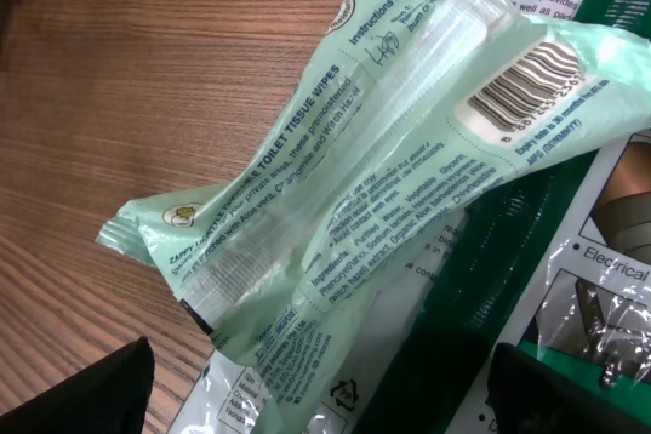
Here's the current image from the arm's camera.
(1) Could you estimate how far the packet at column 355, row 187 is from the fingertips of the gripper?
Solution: 1.7 in
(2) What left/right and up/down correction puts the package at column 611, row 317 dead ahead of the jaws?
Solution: right: 2.5 in, up: 0.6 in
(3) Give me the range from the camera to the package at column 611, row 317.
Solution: 3.4 in
